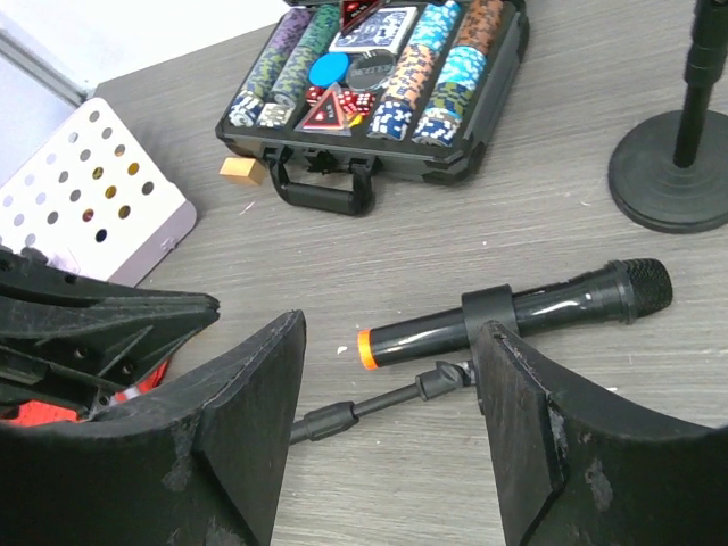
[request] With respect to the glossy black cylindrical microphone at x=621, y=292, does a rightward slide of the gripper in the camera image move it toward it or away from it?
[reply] Toward it
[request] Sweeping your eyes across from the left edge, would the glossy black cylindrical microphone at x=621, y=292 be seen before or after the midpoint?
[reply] After
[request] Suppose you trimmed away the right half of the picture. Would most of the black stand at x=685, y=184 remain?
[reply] No
